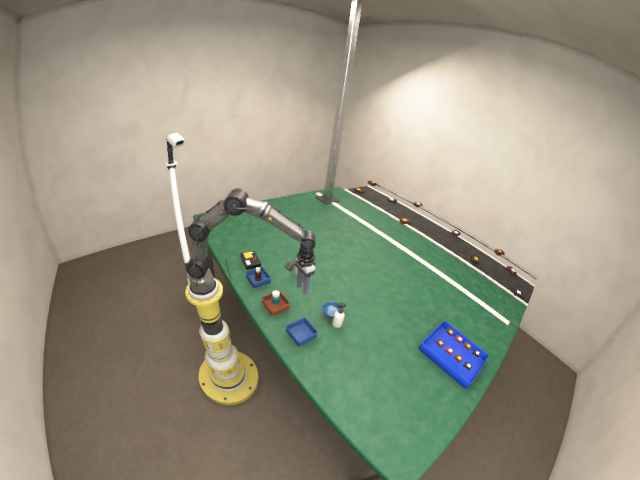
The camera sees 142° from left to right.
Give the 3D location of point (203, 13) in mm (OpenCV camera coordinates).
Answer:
(-1227, -2386, 1768)

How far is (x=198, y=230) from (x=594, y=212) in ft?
9.579

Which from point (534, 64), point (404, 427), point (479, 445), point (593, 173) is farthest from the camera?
point (534, 64)

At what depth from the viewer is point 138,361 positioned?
1440mm

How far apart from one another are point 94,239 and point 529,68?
4.951 meters

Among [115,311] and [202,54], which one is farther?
[202,54]

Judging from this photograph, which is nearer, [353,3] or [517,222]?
[353,3]

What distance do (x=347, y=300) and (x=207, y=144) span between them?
2474 mm

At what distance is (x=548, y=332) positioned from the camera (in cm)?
186.2

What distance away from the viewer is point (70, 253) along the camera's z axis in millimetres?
2060

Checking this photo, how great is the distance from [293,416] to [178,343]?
1023 millimetres

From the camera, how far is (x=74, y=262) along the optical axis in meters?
2.073

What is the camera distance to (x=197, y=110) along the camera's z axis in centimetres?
238.7

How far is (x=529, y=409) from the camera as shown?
133.0cm

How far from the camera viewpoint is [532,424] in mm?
1203

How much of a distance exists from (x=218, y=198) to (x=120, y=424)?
9.017 ft

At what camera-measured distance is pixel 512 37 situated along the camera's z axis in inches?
55.89

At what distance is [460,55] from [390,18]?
1.008 meters

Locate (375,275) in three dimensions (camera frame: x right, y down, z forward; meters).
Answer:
(0.322, 0.206, 1.465)

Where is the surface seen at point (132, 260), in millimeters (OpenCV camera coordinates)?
(-2082, 228, 2331)

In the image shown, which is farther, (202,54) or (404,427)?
(202,54)

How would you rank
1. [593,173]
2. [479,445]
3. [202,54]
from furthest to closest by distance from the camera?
[202,54]
[593,173]
[479,445]

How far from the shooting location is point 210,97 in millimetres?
2395
